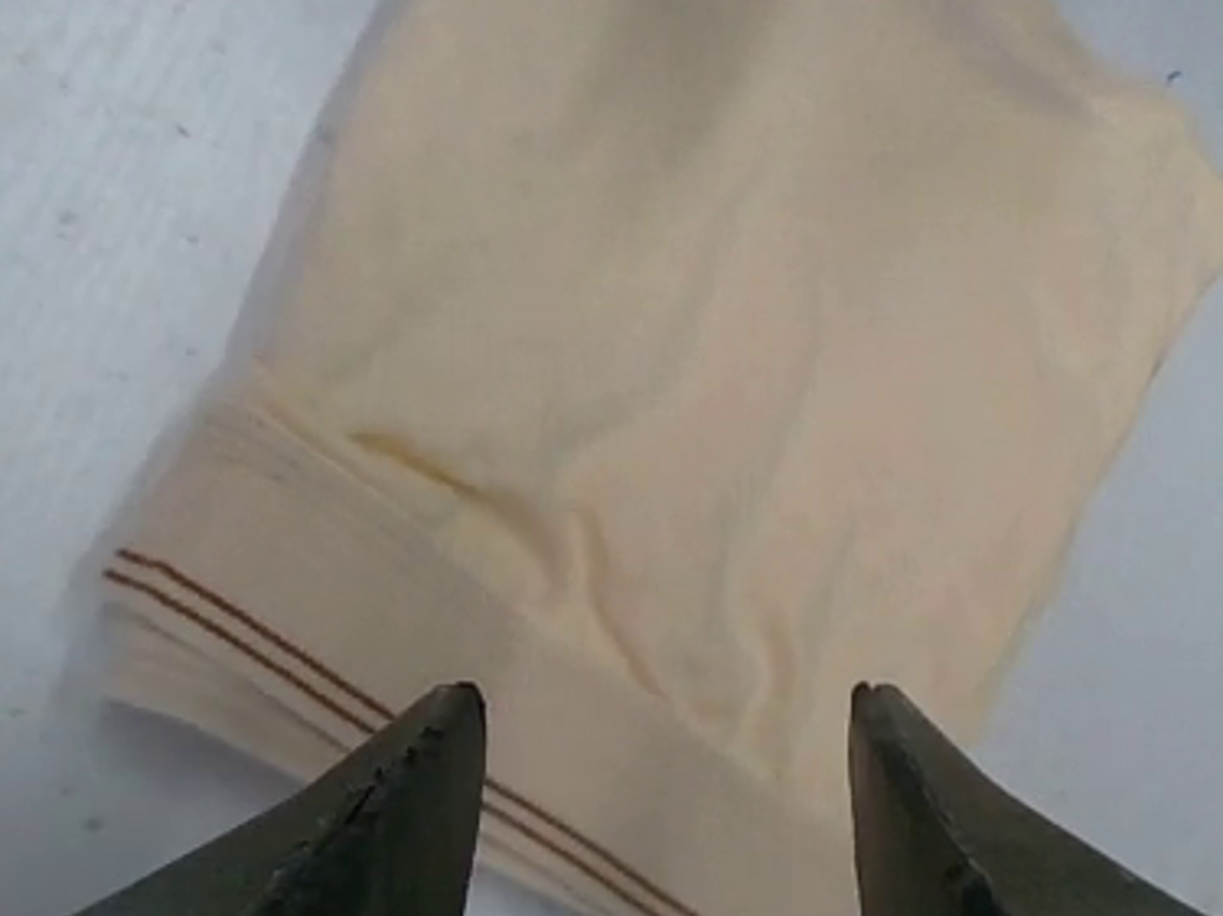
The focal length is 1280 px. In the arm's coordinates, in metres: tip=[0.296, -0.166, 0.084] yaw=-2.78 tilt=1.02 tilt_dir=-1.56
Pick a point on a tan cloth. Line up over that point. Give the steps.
Tan cloth: pixel (754, 275)
Going straight down, the gripper lands at: (460, 674)
Error right in the image ≈ 0.058 m
Error up in the image ≈ 0.076 m
Image right, in the arm's axes = (cos(yaw), sin(yaw)) = (cos(-2.78), sin(-2.78)) = (-0.935, -0.354)
Image up, in the arm's axes = (-sin(yaw), cos(yaw)) = (0.354, -0.935)
Move = error right · image right + error up · image up = 0.058 · (-0.935, -0.354) + 0.076 · (0.354, -0.935) = (-0.027, -0.092) m
Goal = tip + move = (0.296, -0.166) + (-0.027, -0.092) = (0.269, -0.258) m
Distance to move = √((-0.027)² + (-0.092)²) = 0.096 m
Already lined up (within 0.02 m)? 0.096 ≥ 0.02, so no
